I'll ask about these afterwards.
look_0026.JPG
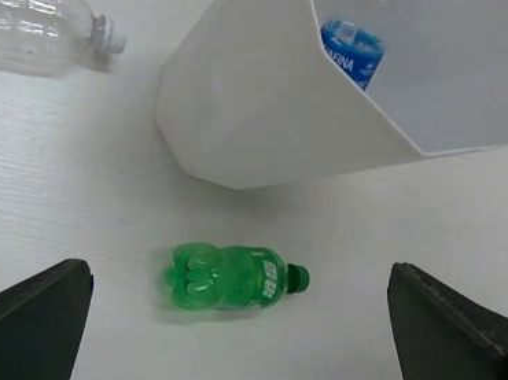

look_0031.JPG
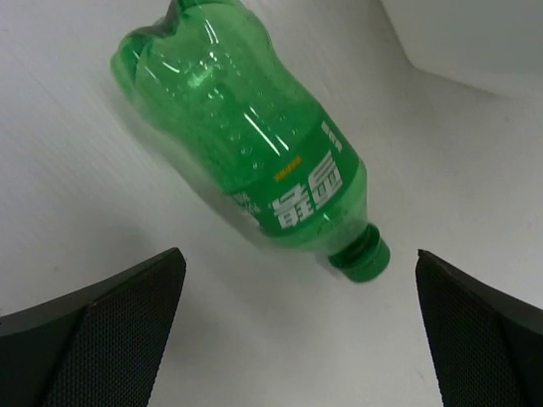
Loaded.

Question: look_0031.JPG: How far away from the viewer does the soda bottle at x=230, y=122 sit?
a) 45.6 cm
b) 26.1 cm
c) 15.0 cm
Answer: c

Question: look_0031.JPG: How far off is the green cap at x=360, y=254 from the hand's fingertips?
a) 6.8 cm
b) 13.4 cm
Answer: a

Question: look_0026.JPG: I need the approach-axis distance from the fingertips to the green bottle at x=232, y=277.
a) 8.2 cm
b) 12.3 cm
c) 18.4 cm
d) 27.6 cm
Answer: c

